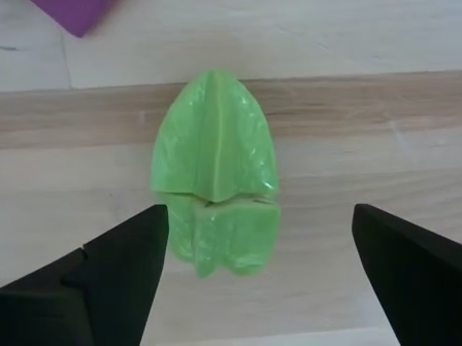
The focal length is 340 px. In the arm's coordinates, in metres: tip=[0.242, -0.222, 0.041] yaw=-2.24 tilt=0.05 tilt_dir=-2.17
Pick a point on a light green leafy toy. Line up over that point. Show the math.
Light green leafy toy: pixel (215, 176)
Going straight down, the gripper lands at: (262, 216)
Error right in the image ≈ -0.016 m
Error up in the image ≈ 0.013 m
Image right, in the arm's axes = (cos(yaw), sin(yaw)) = (cos(-2.24), sin(-2.24)) = (-0.620, -0.784)
Image up, in the arm's axes = (-sin(yaw), cos(yaw)) = (0.784, -0.620)
Move = error right × image right + error up × image up = -0.016 × (-0.620, -0.784) + 0.013 × (0.784, -0.620) = (0.020, 0.004) m
New position = tip + move = (0.242, -0.222) + (0.020, 0.004) = (0.262, -0.218) m
Length of the move = √(0.020² + 0.004²) = 0.02040 m
Lined up already (within 0.02 m)? 0.02040 ≥ 0.02, so no
